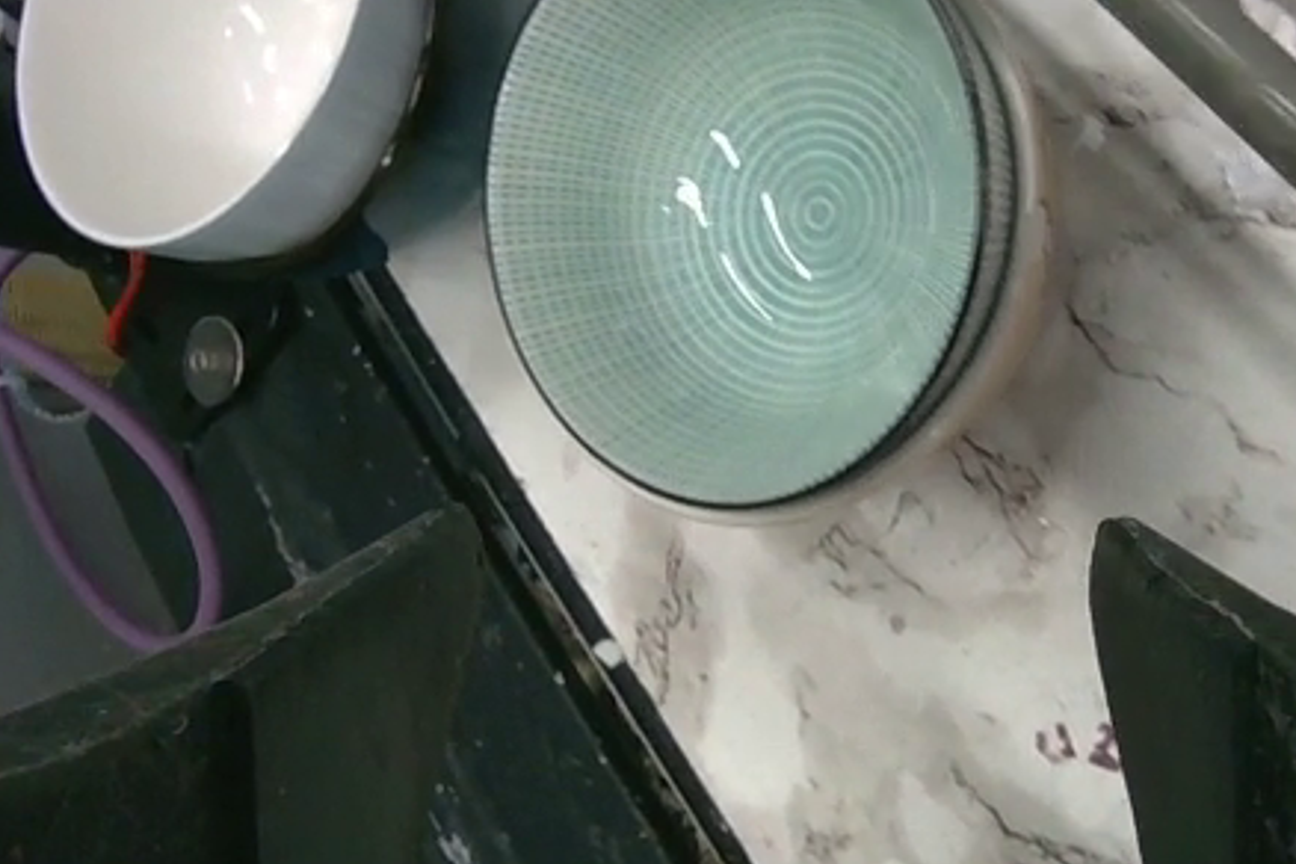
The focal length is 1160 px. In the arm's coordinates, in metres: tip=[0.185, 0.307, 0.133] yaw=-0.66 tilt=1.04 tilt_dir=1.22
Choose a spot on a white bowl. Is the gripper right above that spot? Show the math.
White bowl: at (226, 1)
Where the gripper would land: (1053, 525)
Gap right in the image: about -0.200 m
Gap up in the image: about 0.141 m
Image right, in the arm's axes = (cos(yaw), sin(yaw)) = (cos(-0.66), sin(-0.66)) = (0.790, -0.613)
Image up, in the arm's axes = (-sin(yaw), cos(yaw)) = (0.613, 0.790)
Move = gap right * image right + gap up * image up = -0.200 * (0.790, -0.613) + 0.141 * (0.613, 0.790) = (-0.072, 0.234) m
Target = tip + move = (0.185, 0.307) + (-0.072, 0.234) = (0.113, 0.541) m
Length of the move = sqrt((-0.072)^2 + 0.234^2) = 0.245 m
Lined up (within 0.02 m)? 0.245 >= 0.02, so no
